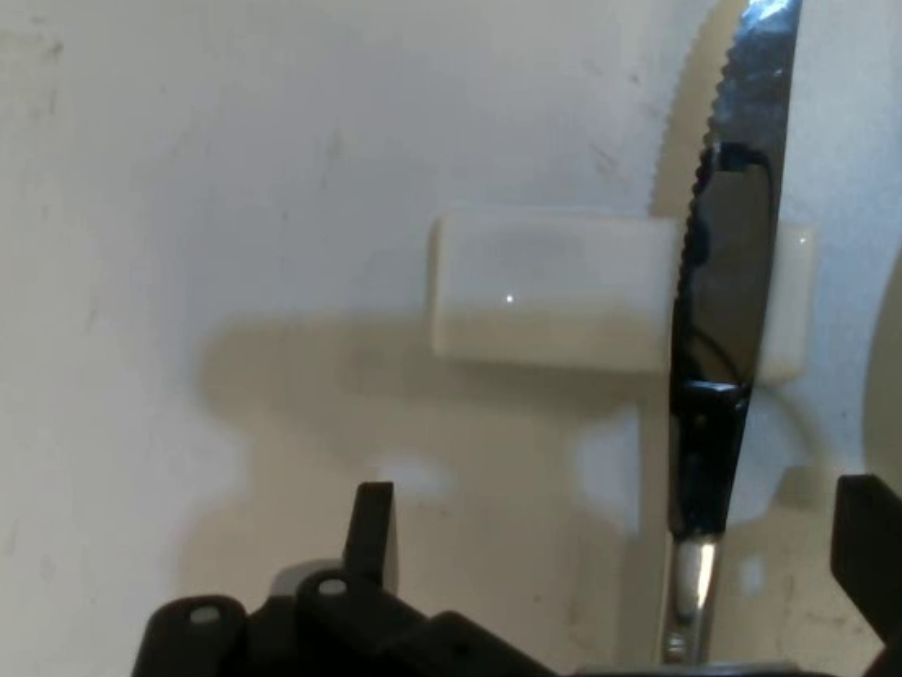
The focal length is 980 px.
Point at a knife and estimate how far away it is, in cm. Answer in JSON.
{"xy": [720, 318], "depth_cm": 19.5}
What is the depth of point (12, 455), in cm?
23.7
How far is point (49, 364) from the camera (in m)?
0.234
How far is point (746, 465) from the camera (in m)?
0.213
